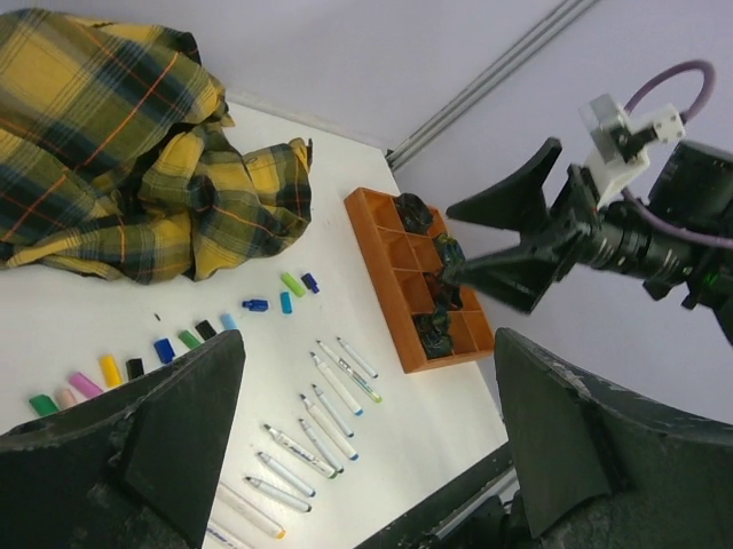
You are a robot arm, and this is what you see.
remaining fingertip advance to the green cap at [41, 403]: 8 cm.
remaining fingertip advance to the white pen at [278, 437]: 11 cm.
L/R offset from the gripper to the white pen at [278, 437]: Left 11 cm.
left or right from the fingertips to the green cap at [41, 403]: Left.
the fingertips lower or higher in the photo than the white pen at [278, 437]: Higher.
